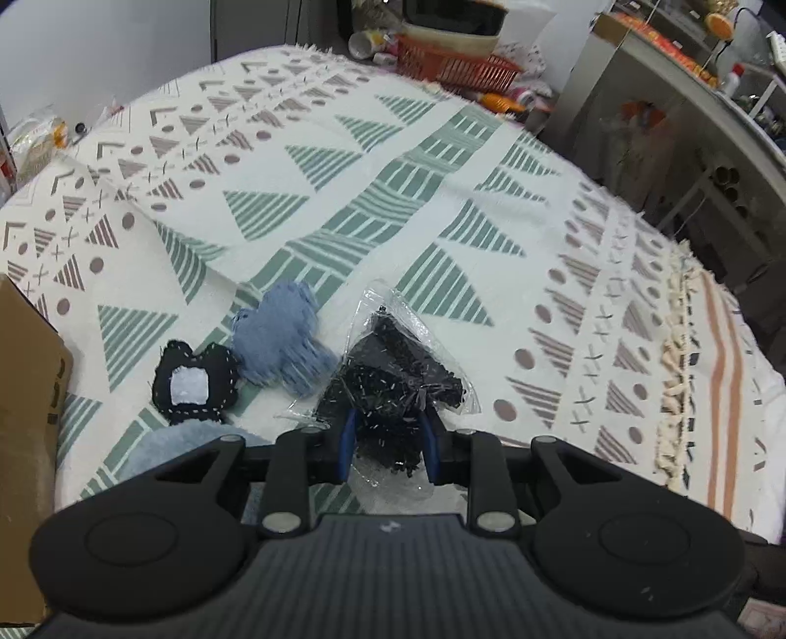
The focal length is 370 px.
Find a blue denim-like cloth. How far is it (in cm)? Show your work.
Pixel: (274, 344)
Edges: (262, 298), (300, 396)
Apparent span = √((300 - 262)² + (396 - 298)²) = 105 px
Physical span ≈ 6.1 cm
Distance from the camera = focal length · physical span / apparent span = 370 · 6.1 / 105 = 21.5 cm
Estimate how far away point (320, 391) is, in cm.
20.8
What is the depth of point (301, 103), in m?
0.367
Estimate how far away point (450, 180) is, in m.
0.332
